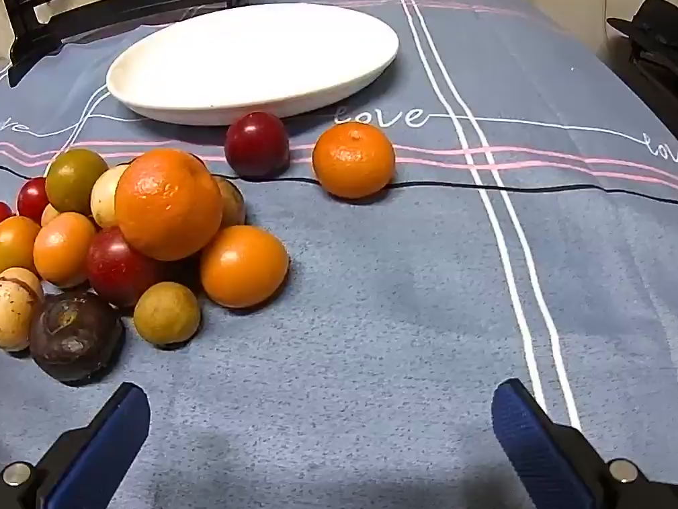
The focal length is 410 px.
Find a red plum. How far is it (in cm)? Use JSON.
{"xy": [257, 144], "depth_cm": 22.6}
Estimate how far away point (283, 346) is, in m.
0.17
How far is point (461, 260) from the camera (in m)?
0.19
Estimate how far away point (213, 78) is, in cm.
33.2
